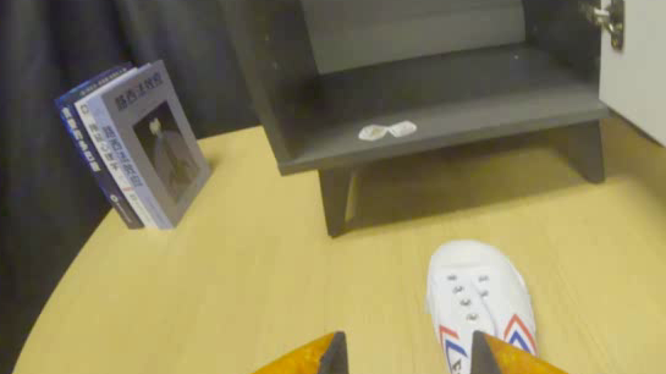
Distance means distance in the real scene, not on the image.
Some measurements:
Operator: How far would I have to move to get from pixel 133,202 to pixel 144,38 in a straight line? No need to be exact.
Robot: The Euclidean distance from pixel 133,202 to pixel 144,38 measures 44 cm.
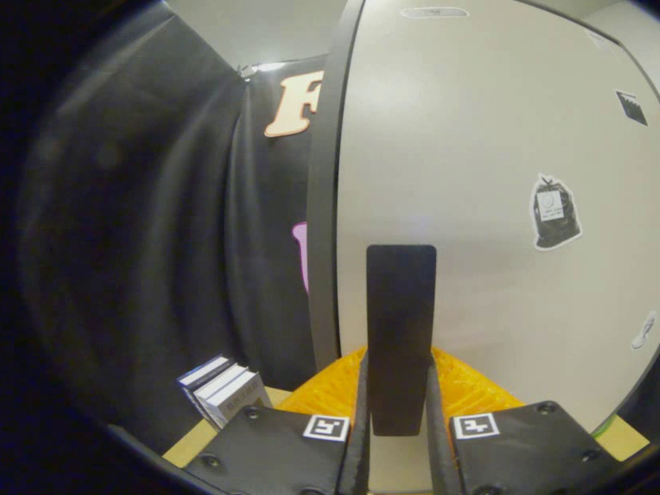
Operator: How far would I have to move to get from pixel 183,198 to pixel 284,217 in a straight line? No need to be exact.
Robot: The Euclidean distance from pixel 183,198 to pixel 284,217 measures 34 cm.
